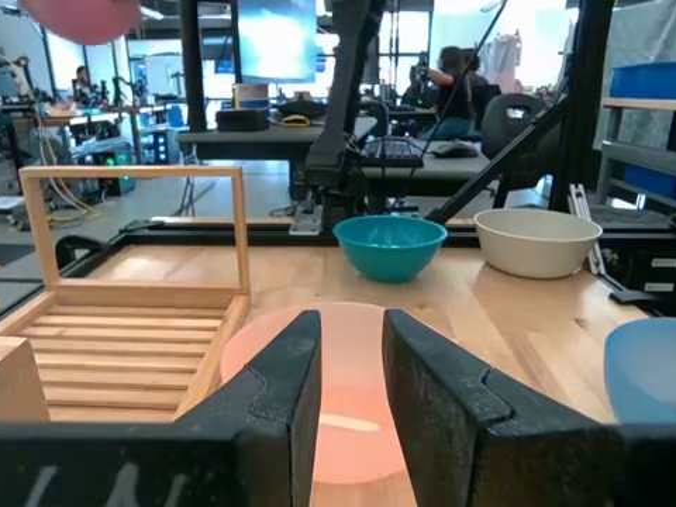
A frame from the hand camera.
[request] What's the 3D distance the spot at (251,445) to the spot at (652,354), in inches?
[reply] 18.0 in
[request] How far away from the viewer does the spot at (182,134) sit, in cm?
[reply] 111.2 cm
